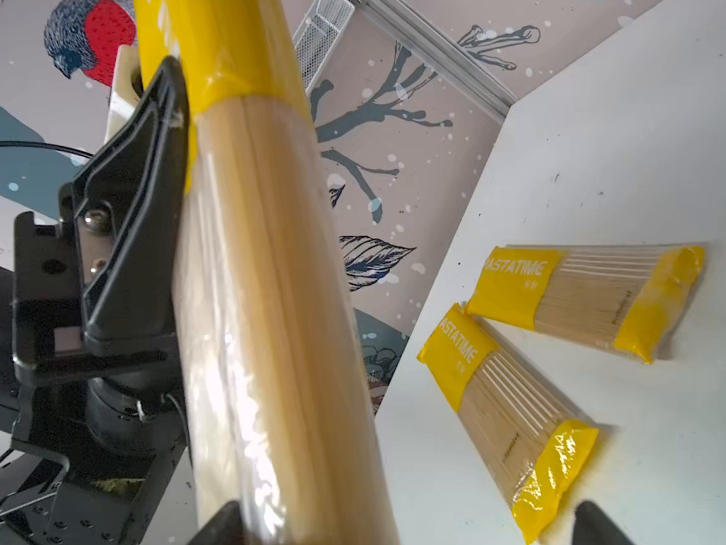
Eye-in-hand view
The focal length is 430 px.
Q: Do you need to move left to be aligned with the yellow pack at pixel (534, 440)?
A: no
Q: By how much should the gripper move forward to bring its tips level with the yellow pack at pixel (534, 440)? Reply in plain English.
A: Approximately 179 millimeters.
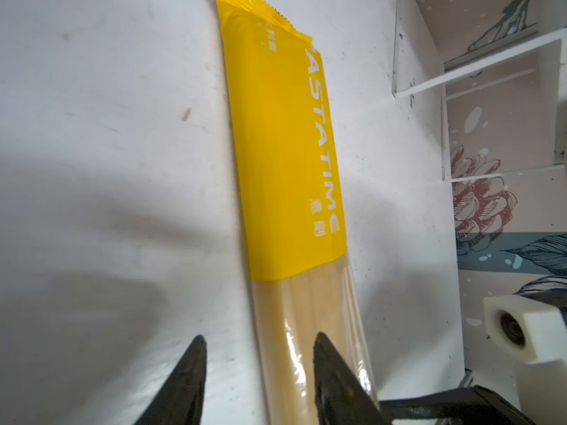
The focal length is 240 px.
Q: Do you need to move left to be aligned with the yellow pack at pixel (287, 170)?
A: no
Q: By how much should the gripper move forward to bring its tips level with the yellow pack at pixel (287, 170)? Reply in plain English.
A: Approximately 71 millimeters.
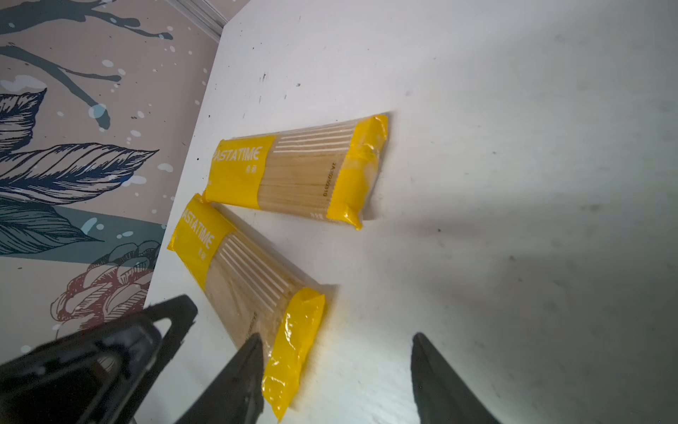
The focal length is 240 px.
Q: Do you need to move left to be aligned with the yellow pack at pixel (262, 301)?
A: yes
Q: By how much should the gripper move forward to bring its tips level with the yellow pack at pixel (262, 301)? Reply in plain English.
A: Approximately 87 millimeters.
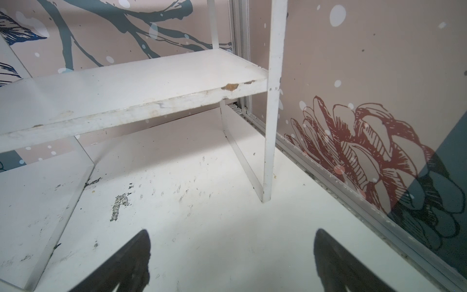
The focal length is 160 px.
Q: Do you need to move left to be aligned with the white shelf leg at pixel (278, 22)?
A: no
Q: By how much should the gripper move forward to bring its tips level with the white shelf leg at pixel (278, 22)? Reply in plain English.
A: Approximately 76 millimeters.
